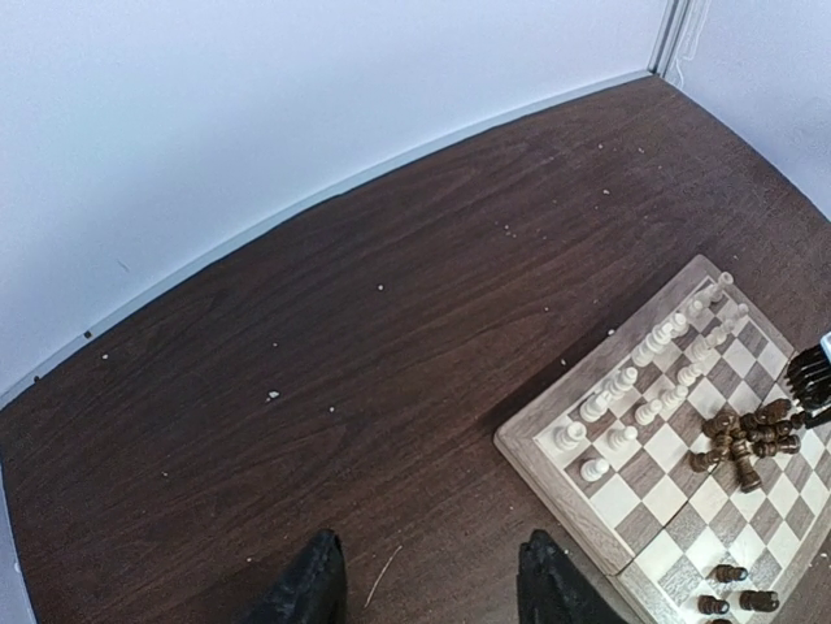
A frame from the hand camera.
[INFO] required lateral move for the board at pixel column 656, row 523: Right
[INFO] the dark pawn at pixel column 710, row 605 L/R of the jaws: Right
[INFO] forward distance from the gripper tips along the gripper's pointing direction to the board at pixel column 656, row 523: 13 cm
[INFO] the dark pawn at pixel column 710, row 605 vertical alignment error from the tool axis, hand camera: Down: 20 cm
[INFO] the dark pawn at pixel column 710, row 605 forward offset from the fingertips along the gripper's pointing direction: 6 cm
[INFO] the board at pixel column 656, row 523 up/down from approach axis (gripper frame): Down: 16 cm
